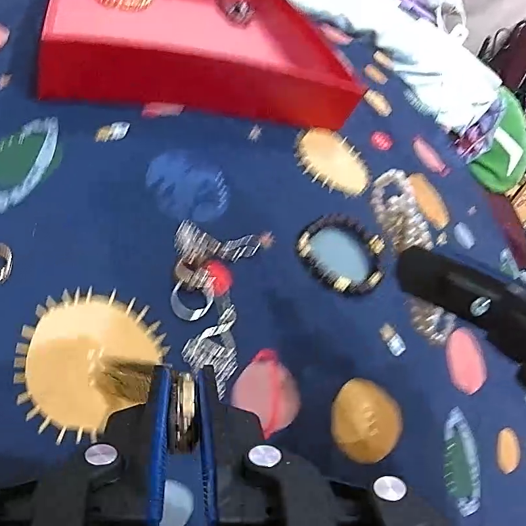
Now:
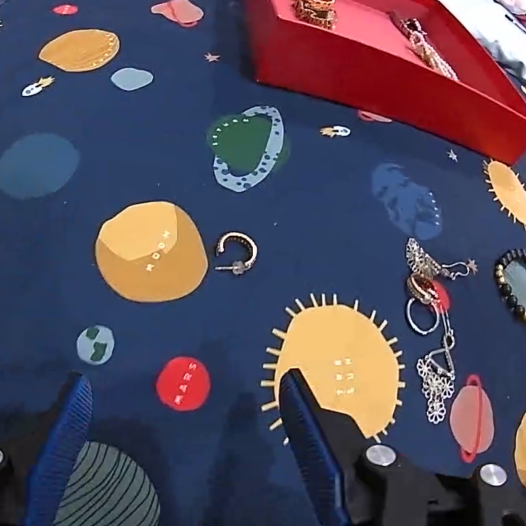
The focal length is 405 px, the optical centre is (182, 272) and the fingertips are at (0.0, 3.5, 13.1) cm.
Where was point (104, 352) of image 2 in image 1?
out of view
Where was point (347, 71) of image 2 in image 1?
[128, 73]
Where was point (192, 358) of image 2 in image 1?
out of view
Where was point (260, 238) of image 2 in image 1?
[17, 247]
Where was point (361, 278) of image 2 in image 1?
[122, 269]
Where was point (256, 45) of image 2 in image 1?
[39, 64]
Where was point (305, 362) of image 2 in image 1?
[52, 356]
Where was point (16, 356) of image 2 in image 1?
out of view
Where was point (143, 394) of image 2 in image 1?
out of view
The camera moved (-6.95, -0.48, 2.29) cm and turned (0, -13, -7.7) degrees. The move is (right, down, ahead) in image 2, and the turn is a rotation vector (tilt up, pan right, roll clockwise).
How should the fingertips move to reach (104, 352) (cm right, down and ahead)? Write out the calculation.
In image 1: out of view, so can't triangulate
Depth ≈ 14.5 cm
Right of the camera ≈ -2.9 cm
Down from the camera ≈ 3.0 cm
Offset = (right, down, depth) - fingertips = (-2.9, 3.0, 14.5) - (0.0, 3.5, 13.1) = (-2.9, -0.5, 1.4) cm
Between the fingers? no
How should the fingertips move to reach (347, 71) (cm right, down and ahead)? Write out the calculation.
In image 1: (128, 73)
Lens distortion: too large to triangulate
Depth ≈ 21.4 cm
Right of the camera ≈ 10.2 cm
Down from the camera ≈ -12.4 cm
Offset = (right, down, depth) - fingertips = (10.2, -12.4, 21.4) - (0.0, 3.5, 13.1) = (10.2, -15.9, 8.3) cm
Between the fingers? no
